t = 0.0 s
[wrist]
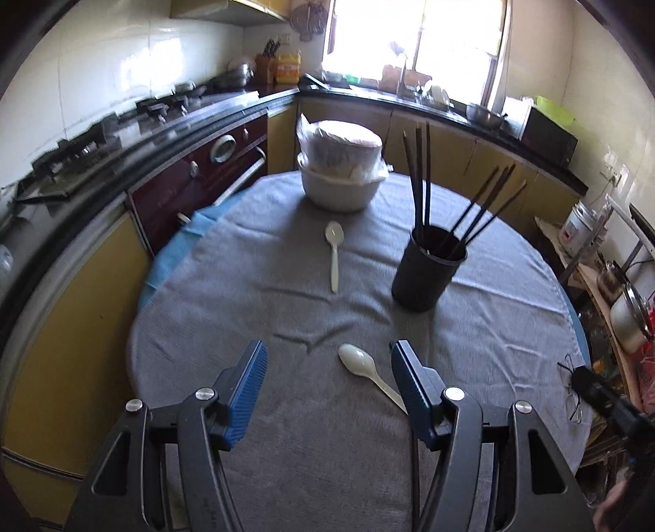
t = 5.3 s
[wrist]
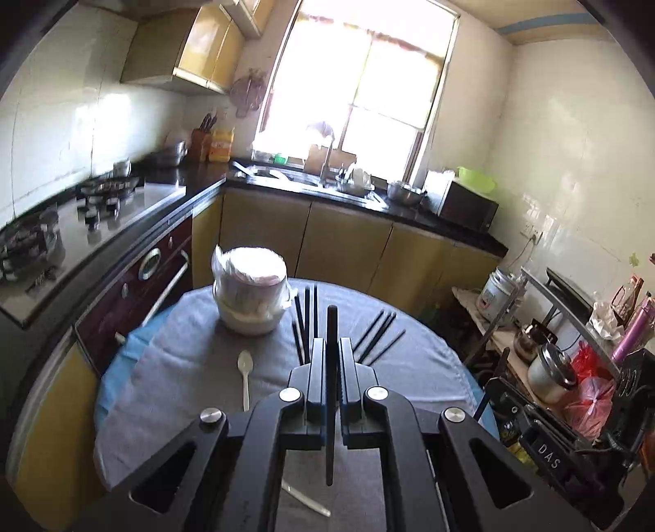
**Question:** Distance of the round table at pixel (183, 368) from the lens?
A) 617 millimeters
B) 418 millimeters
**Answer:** B) 418 millimeters

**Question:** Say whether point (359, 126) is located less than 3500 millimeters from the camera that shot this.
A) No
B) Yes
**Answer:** B) Yes

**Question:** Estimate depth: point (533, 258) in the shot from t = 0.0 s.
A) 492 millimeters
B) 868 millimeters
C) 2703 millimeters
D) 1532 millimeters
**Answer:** A) 492 millimeters

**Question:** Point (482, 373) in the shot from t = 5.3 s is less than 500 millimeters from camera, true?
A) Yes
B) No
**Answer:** B) No

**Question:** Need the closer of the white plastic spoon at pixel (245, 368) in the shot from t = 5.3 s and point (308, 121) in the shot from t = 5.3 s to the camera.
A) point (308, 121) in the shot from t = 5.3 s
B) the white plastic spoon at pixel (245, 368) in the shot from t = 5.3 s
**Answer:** B) the white plastic spoon at pixel (245, 368) in the shot from t = 5.3 s

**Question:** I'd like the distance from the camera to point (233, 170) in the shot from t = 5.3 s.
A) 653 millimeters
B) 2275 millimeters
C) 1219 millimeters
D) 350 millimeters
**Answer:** C) 1219 millimeters

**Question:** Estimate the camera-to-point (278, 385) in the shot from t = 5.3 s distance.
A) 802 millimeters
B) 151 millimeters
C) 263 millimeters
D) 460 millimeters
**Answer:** D) 460 millimeters

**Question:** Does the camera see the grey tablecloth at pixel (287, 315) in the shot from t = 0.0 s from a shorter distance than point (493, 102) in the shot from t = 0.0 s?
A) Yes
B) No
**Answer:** A) Yes

